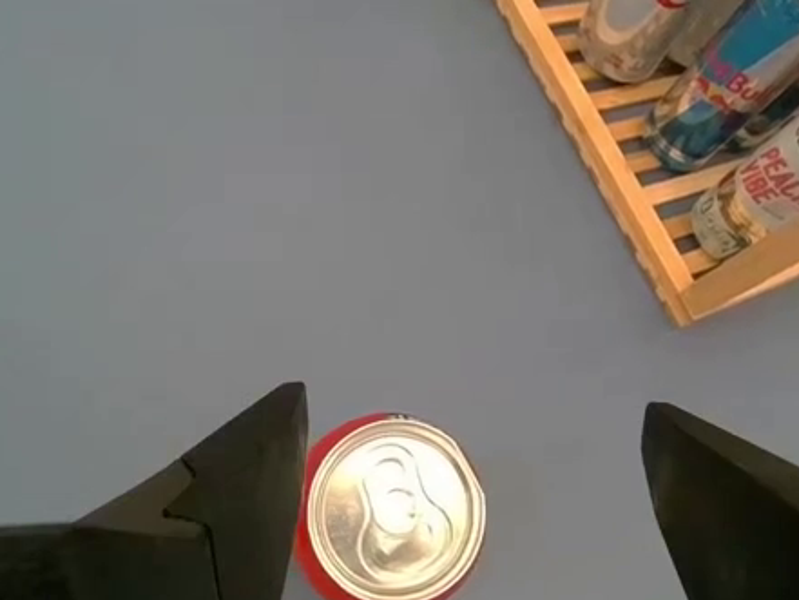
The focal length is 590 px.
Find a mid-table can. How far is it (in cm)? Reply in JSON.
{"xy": [631, 28], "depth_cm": 39.5}
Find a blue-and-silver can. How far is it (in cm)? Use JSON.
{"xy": [776, 38], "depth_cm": 31.4}
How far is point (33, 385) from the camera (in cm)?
26.9
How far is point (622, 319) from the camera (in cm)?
36.5
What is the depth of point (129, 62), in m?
0.341
